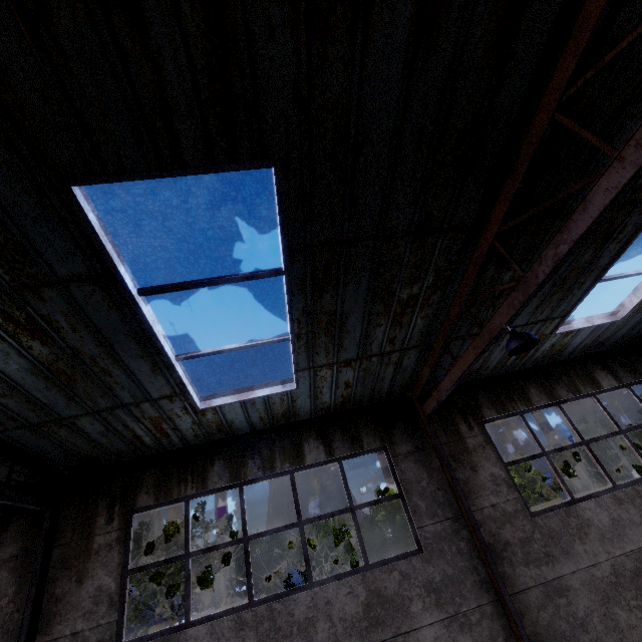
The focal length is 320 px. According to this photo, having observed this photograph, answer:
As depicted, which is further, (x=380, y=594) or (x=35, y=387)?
(x=380, y=594)

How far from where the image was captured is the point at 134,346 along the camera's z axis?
461 cm

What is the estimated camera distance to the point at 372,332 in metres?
5.77

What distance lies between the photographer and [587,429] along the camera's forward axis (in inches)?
1491

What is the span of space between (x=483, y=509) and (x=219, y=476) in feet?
18.4

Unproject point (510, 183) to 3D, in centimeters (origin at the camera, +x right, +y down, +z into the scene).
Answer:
(236, -172, 401)

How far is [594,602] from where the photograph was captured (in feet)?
19.3

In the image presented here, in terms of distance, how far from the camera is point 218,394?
6328 mm

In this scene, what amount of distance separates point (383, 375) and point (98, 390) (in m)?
5.29

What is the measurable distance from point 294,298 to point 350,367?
94.9 inches

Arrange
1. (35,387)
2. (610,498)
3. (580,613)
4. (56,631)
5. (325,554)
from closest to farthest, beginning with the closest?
(35,387) < (56,631) < (580,613) < (610,498) < (325,554)

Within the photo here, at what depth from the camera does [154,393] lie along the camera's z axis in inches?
218

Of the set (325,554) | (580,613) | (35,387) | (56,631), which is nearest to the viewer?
(35,387)

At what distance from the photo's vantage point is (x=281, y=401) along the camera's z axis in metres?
6.80

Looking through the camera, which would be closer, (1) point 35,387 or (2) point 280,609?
(1) point 35,387

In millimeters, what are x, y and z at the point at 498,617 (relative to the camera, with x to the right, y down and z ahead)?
(3152, 5277, 5715)

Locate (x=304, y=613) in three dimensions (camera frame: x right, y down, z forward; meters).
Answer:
(-0.29, 5.16, 5.66)

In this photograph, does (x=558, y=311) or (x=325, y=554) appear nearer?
(x=558, y=311)

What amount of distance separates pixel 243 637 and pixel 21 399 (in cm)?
531

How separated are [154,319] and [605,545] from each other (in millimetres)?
9382

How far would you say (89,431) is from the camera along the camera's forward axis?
5.89m

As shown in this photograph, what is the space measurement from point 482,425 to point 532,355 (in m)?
2.28

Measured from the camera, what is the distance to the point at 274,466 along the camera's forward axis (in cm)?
704
